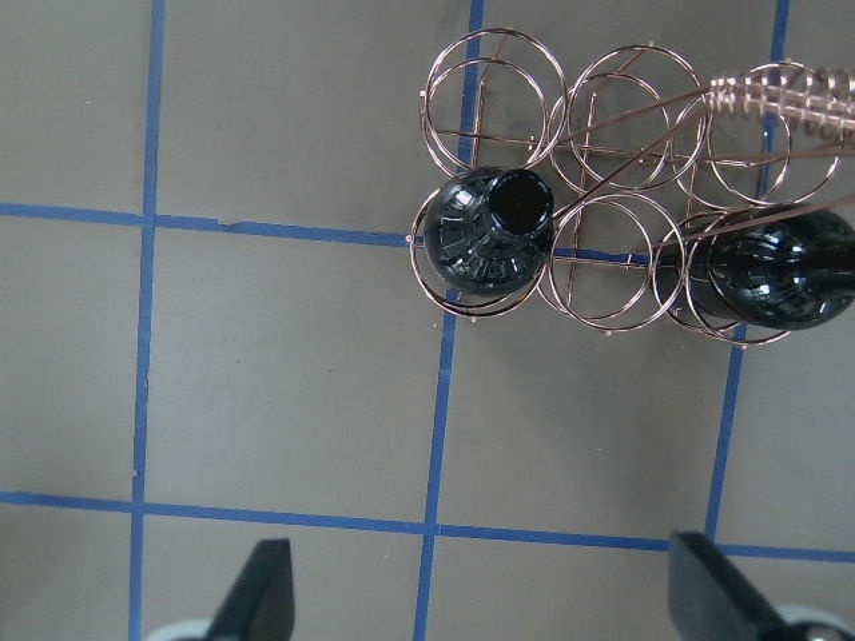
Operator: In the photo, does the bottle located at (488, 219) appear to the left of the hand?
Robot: no
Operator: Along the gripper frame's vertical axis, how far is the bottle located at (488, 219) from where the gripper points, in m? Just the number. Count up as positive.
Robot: 0.091
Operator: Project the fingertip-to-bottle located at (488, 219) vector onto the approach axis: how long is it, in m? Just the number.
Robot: 0.096
